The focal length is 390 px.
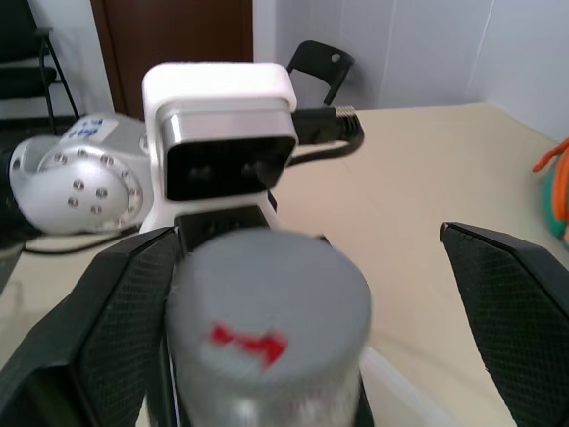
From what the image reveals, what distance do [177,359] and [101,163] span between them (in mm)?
145

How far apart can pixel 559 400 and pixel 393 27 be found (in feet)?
3.559

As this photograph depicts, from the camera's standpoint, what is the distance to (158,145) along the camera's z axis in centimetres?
11.6

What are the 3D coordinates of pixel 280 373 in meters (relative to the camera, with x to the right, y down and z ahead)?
(-0.001, 0.030, 0.073)

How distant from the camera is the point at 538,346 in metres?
0.067

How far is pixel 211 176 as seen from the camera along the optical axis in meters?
0.127

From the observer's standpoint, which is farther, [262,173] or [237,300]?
[262,173]

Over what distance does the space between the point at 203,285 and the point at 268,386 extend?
2.8 cm

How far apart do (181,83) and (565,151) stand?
0.479 m

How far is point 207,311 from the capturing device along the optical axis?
0.084 metres

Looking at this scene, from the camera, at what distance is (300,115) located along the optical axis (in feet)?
0.477

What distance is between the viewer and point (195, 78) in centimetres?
11.2

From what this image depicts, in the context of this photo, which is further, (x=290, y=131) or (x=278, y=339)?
(x=290, y=131)

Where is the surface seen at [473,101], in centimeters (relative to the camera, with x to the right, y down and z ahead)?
(39.1, -23.2, 79.3)

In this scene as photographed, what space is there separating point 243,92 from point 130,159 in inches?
4.33

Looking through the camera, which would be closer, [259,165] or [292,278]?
[292,278]

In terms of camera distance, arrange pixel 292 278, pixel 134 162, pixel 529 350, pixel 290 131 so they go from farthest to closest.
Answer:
pixel 134 162, pixel 290 131, pixel 292 278, pixel 529 350

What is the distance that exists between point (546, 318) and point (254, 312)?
2.11 inches

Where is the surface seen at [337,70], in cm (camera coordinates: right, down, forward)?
(17.0, -45.6, 121.8)

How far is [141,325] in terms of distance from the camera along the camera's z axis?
0.246 ft

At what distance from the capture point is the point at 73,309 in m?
0.062

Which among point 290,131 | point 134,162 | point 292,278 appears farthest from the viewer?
point 134,162

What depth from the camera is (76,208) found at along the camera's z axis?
0.667ft
